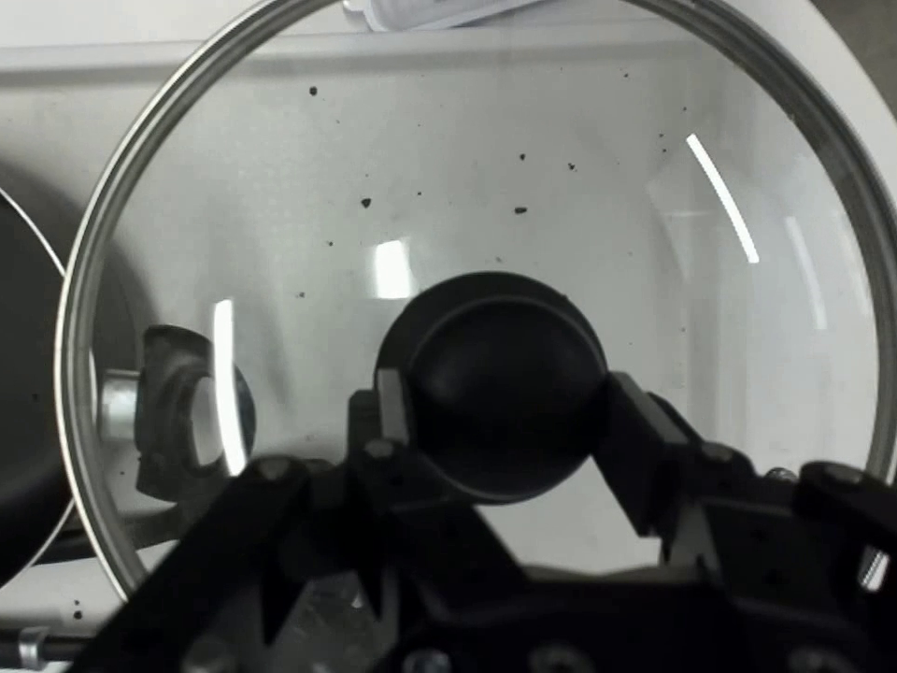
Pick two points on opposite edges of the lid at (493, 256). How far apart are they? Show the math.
Real size ~ 24.4 cm
Opposite edges: (61, 316), (887, 202)
Size in the image = sqrt((887 - 61)**2 + (316 - 202)**2) = 834 px
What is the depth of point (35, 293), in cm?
39.9
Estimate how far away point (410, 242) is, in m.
0.408
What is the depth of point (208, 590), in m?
0.090
